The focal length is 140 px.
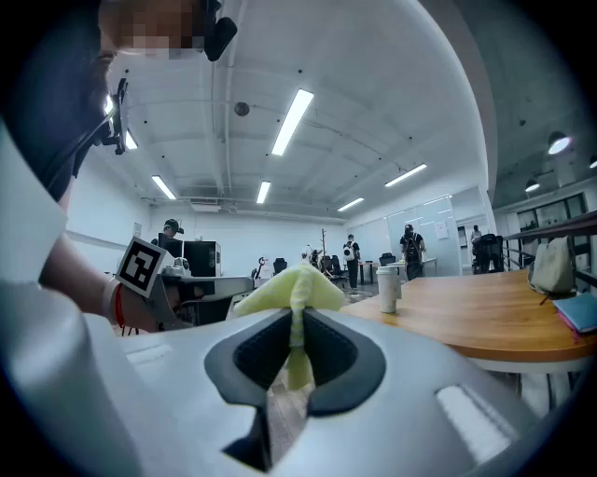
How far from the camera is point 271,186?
15.900ft

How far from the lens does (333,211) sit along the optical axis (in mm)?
6174

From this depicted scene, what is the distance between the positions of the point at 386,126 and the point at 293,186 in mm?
3487

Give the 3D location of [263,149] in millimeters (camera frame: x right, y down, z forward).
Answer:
(-874, -2215, 3099)

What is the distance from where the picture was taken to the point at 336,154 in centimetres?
349.7

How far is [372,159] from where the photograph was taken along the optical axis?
3615 millimetres

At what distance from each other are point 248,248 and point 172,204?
134.91 inches

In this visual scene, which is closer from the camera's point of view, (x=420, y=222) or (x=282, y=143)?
(x=282, y=143)

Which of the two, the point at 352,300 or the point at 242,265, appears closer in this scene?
the point at 352,300

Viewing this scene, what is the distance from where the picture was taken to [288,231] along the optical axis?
5.640 metres

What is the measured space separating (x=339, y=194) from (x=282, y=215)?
2.465 meters

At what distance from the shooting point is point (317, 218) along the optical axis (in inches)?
228.22

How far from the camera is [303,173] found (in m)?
4.304

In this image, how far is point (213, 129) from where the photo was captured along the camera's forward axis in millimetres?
1938

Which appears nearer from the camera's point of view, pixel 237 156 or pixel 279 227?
pixel 237 156

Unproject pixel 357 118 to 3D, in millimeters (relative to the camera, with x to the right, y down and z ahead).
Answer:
(1256, -2561, 2331)

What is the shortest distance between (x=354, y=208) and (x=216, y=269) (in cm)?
608.5

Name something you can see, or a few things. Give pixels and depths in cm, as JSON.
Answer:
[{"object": "cup", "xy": [387, 289], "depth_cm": 49.7}]
